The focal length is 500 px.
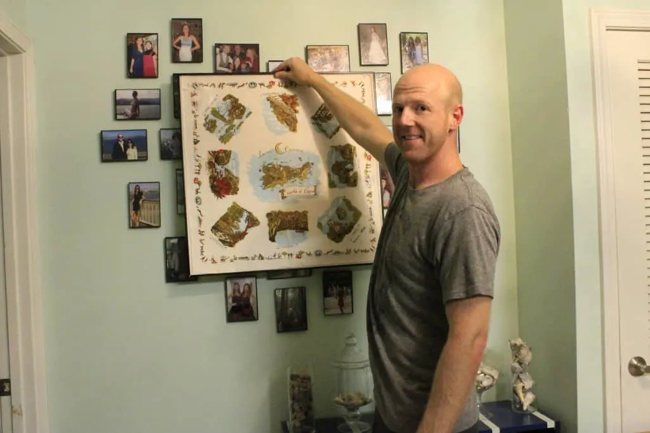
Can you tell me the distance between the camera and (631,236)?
1636 mm

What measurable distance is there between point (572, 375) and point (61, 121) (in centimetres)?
187

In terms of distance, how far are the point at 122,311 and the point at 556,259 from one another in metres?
1.47

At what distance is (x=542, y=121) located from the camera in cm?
171

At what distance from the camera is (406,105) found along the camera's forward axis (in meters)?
1.25

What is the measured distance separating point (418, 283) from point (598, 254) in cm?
76

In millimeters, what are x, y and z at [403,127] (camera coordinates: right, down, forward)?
(196, -222, 1242)

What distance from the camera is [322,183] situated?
5.71ft

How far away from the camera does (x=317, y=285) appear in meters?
1.79

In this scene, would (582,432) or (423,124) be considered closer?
(423,124)

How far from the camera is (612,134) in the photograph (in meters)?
1.63

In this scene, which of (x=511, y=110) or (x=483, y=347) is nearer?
(x=483, y=347)

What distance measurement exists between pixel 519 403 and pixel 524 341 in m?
0.24

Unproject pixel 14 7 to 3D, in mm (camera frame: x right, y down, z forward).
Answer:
(-969, -651, 1555)

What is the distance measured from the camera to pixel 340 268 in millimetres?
1801

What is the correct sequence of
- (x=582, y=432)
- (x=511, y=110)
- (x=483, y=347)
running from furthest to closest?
(x=511, y=110)
(x=582, y=432)
(x=483, y=347)

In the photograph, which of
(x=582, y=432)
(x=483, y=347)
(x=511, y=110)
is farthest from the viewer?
(x=511, y=110)

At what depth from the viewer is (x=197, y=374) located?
1.72 meters

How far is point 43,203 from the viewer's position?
5.41 feet

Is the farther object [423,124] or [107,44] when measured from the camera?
[107,44]

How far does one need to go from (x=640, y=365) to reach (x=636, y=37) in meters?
1.08

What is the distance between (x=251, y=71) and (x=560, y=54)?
3.37 feet

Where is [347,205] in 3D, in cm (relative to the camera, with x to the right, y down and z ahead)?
(8, -4, 175)
